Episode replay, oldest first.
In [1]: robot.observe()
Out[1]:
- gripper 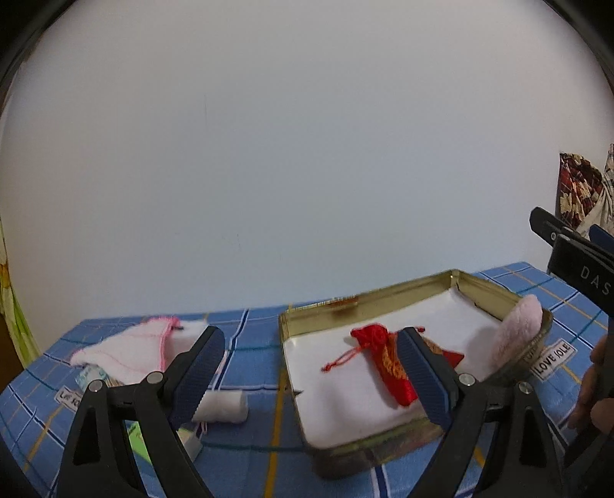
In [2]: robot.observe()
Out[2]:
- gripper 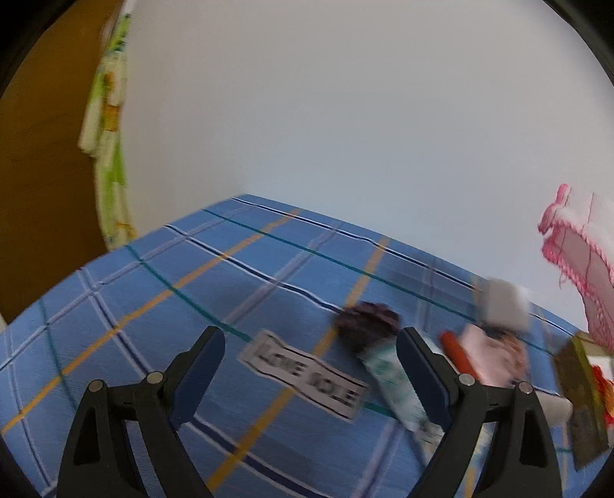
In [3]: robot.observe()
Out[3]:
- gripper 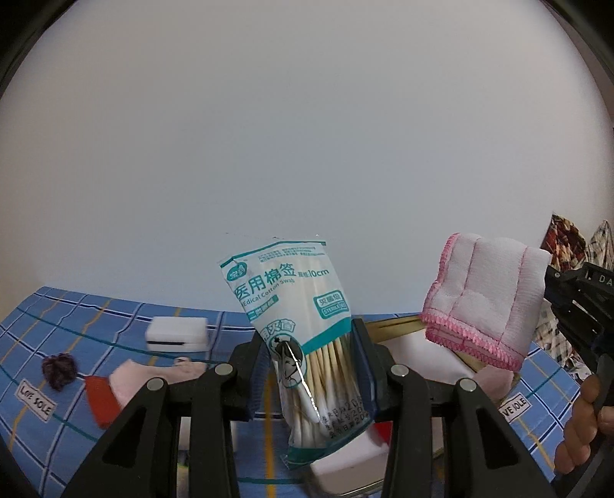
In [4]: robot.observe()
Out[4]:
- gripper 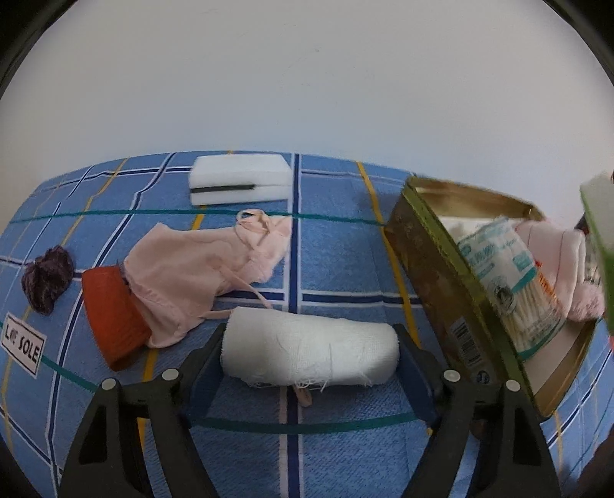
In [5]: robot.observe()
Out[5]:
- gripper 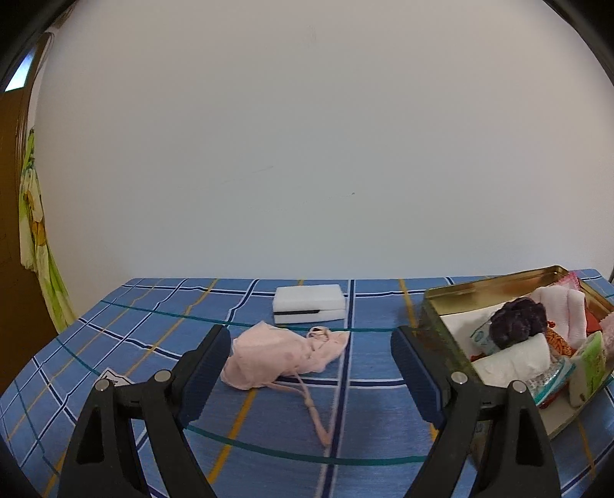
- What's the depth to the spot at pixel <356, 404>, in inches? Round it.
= 6
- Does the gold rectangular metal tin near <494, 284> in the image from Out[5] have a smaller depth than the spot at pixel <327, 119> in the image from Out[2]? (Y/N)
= Y
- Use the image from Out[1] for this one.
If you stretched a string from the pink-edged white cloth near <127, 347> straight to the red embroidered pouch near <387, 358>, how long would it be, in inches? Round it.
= 14
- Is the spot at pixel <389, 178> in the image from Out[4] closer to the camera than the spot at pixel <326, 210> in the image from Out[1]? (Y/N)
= Y
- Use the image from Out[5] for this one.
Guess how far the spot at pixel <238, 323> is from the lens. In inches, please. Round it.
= 11
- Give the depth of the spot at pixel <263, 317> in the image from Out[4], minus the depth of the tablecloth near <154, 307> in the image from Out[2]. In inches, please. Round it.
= -4
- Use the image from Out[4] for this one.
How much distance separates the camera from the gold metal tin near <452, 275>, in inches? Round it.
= 5
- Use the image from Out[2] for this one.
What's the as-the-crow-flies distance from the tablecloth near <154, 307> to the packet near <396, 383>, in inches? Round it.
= 9
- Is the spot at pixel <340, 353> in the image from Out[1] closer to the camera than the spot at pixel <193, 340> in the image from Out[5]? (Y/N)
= N
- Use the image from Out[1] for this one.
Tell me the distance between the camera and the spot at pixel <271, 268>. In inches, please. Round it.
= 17
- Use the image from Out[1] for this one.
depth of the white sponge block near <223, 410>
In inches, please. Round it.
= 8
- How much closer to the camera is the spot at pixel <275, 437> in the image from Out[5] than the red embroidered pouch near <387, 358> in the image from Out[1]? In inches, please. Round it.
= 4
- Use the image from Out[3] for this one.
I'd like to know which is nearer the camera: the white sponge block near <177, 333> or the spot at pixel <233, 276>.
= spot at pixel <233, 276>
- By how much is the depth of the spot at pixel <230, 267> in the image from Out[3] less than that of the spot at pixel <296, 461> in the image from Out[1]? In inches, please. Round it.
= 2
